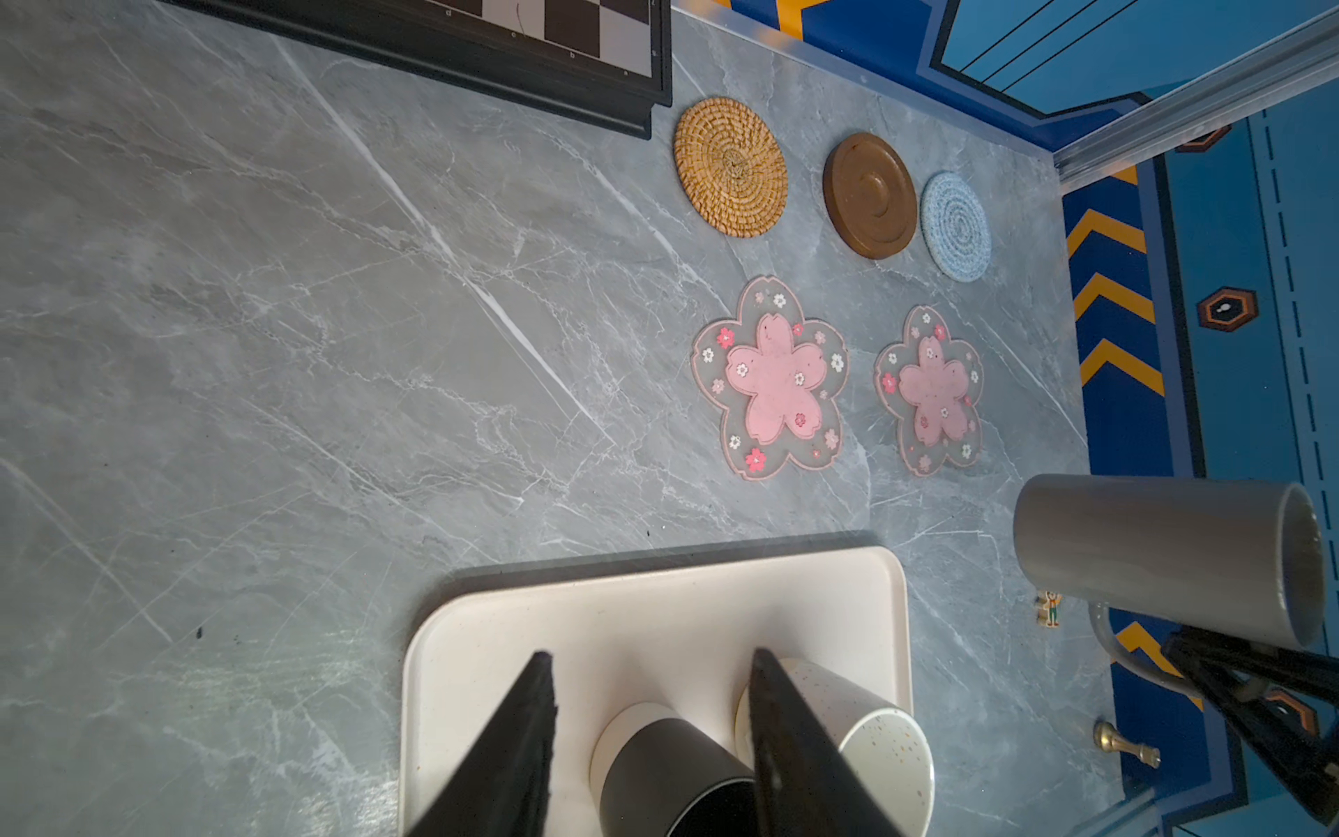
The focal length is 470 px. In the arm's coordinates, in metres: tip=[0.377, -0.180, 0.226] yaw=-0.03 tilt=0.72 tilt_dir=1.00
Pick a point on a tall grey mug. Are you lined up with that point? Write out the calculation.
Tall grey mug: at (1151, 559)
Going straight down, the gripper lands at: (502, 547)
Error right in the image ≈ 0.329 m
Error up in the image ≈ -0.006 m
Image right, in the arm's axes = (cos(yaw), sin(yaw)) = (cos(-0.03), sin(-0.03)) = (1.000, -0.030)
Image up, in the arm's axes = (-sin(yaw), cos(yaw)) = (0.030, 1.000)
Move = error right * image right + error up * image up = 0.329 * (1.000, -0.030) + (-0.006) * (0.030, 1.000) = (0.329, -0.016) m
Goal = tip + move = (0.377, -0.180) + (0.329, -0.016) = (0.706, -0.196) m
Length of the move = sqrt(0.329^2 + (-0.016)^2) = 0.329 m
Lined up (within 0.02 m)? 0.329 >= 0.02, so no
